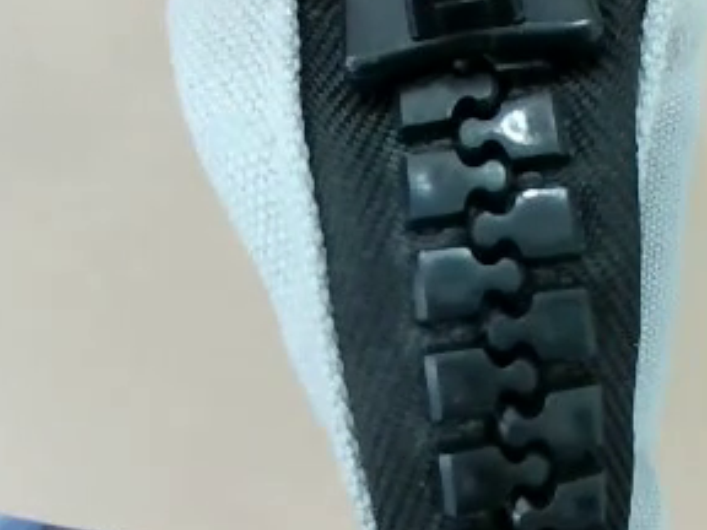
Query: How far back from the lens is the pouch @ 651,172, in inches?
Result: around 3.2 inches
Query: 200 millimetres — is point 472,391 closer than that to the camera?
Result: yes
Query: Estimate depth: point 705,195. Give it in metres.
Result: around 0.348 metres
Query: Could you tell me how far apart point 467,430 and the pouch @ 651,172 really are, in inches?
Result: around 1.2 inches
